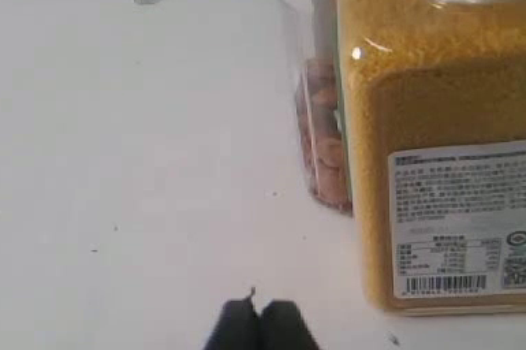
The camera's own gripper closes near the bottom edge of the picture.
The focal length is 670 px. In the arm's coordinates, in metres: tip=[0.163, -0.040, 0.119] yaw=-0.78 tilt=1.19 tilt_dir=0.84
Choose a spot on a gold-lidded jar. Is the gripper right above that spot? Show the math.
Gold-lidded jar: pixel (313, 78)
Where the gripper would land: below the picture
Error right in the picture: about 0.016 m
Error up in the picture: about 0.157 m
Picture right, in the arm's axes = (cos(yaw), sin(yaw)) = (cos(-0.78), sin(-0.78)) = (0.711, -0.703)
Picture up, in the arm's axes = (-sin(yaw), cos(yaw)) = (0.703, 0.711)
Move = error right * picture right + error up * picture up = 0.016 * (0.711, -0.703) + 0.157 * (0.703, 0.711) = (0.122, 0.100) m
Goal = tip + move = (0.163, -0.040) + (0.122, 0.100) = (0.285, 0.060) m
Distance to move = sqrt(0.122^2 + 0.100^2) = 0.158 m
Lined up (within 0.02 m)? 0.158 >= 0.02, so no
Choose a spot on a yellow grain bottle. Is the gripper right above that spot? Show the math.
Yellow grain bottle: pixel (485, 116)
Where the gripper would land: below the picture
Error right in the picture: about 0.063 m
Error up in the picture: about 0.088 m
Picture right, in the arm's axes = (cos(yaw), sin(yaw)) = (cos(-0.78), sin(-0.78)) = (0.711, -0.703)
Picture up, in the arm's axes = (-sin(yaw), cos(yaw)) = (0.703, 0.711)
Move = error right * picture right + error up * picture up = 0.063 * (0.711, -0.703) + 0.088 * (0.703, 0.711) = (0.107, 0.018) m
Goal = tip + move = (0.163, -0.040) + (0.107, 0.018) = (0.270, -0.022) m
Distance to move = sqrt(0.107^2 + 0.018^2) = 0.109 m
Lined up (within 0.02 m)? 0.109 >= 0.02, so no
